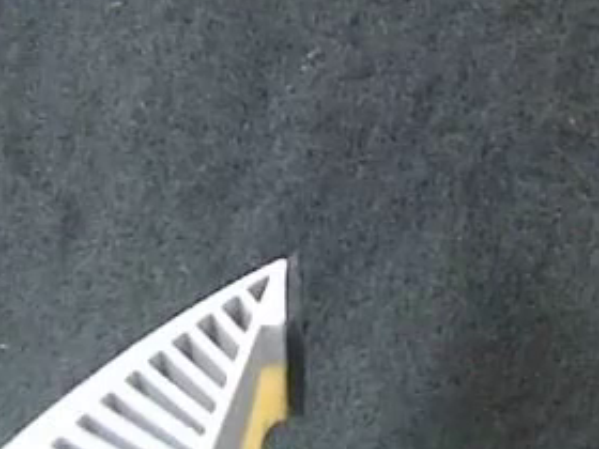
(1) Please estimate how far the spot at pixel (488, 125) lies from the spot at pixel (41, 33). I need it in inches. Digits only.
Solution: 3.2
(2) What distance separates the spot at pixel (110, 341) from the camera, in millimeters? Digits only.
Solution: 160
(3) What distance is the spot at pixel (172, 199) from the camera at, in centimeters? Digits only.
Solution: 16.3
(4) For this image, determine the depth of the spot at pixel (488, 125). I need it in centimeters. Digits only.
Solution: 15.7
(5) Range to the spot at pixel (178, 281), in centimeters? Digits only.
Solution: 16.0
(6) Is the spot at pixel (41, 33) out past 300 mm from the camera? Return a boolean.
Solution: False
